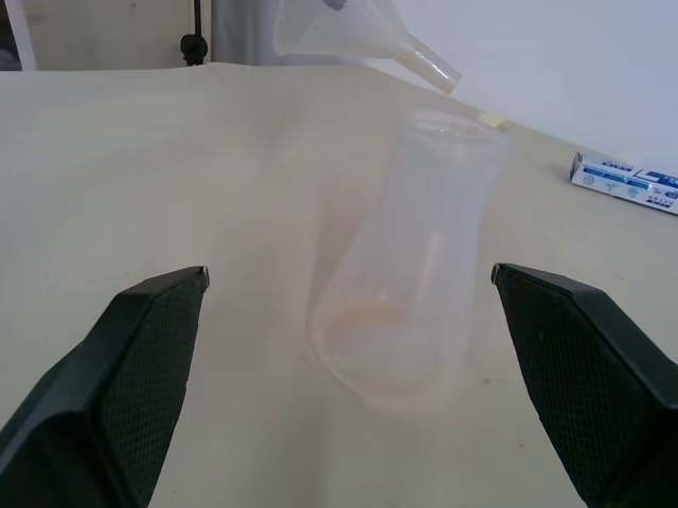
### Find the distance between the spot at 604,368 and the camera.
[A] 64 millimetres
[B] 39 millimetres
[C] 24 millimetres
A

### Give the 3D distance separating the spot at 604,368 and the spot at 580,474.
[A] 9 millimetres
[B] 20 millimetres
B

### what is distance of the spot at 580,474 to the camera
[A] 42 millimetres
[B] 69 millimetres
B

